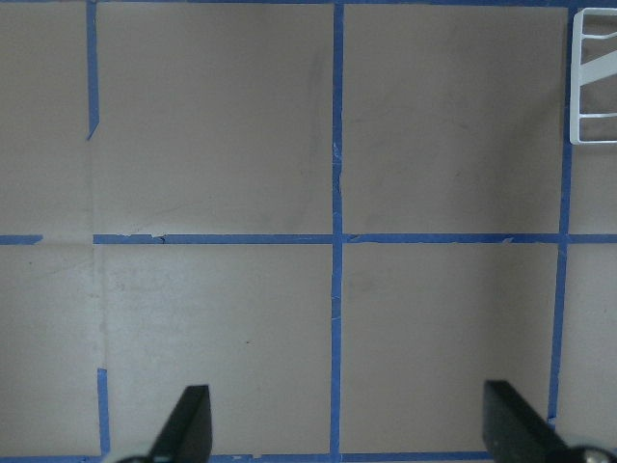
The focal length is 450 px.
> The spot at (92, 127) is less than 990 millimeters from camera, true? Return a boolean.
True
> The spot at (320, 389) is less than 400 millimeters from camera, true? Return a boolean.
False
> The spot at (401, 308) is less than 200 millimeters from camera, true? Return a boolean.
False
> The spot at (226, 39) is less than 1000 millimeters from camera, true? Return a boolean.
True
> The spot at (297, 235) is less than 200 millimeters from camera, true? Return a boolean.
False
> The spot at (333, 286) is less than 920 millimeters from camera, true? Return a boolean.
True
